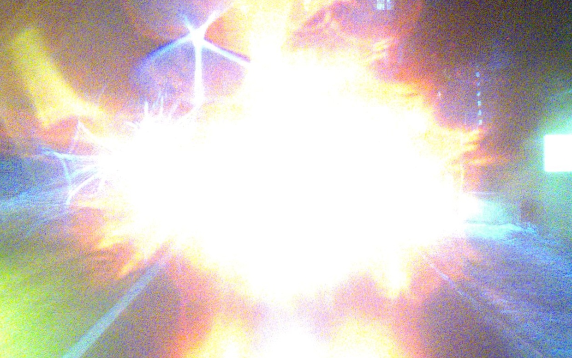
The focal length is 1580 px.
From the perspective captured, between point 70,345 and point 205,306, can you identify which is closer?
point 70,345

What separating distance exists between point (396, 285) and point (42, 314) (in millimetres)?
3468

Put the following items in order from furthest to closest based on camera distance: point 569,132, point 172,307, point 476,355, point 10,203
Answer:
point 10,203 > point 569,132 > point 172,307 > point 476,355

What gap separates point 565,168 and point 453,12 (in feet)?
88.9

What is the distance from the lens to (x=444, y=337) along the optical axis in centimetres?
1269

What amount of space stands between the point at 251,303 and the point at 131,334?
269 centimetres

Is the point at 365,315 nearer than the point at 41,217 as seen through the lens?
Yes

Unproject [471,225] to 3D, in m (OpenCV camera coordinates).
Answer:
(3.36, 0.83, 28.53)

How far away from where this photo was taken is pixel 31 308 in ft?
46.9

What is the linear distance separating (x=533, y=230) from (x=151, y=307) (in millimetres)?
12575

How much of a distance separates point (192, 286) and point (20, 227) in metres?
10.7

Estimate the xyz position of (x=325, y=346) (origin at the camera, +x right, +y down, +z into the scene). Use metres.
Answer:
(0.39, 1.63, 15.44)

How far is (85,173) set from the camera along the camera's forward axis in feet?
150

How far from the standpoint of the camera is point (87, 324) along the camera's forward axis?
13.5 metres

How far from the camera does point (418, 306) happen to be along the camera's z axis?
49.5 ft

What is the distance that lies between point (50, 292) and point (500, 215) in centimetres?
1301

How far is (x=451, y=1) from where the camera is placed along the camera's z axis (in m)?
52.6

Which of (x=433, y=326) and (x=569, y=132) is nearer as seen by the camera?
(x=433, y=326)

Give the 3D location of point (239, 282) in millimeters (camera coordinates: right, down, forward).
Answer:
(-448, 992, 15313)

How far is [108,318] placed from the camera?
13.7 m

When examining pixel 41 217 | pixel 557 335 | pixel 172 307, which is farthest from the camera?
pixel 41 217

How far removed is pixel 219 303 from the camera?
15.5 meters

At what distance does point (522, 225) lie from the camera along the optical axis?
26.2m
